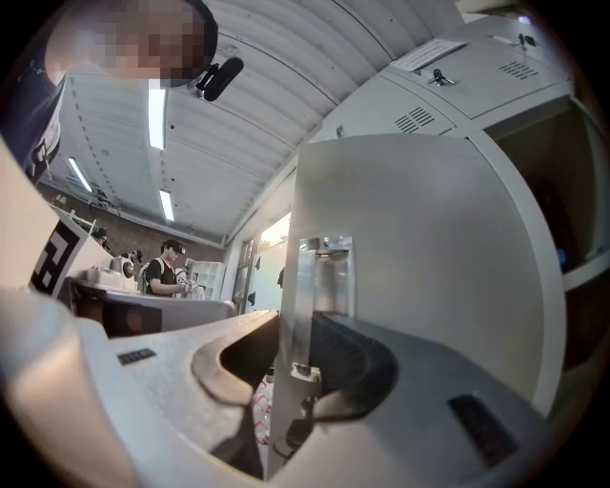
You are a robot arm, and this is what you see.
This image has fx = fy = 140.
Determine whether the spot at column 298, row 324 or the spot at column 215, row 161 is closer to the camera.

The spot at column 298, row 324

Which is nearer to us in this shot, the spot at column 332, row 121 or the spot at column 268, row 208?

The spot at column 332, row 121

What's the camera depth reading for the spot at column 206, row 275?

3.2 metres

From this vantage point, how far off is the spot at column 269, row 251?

2.4 metres

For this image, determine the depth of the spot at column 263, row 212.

2.4 metres

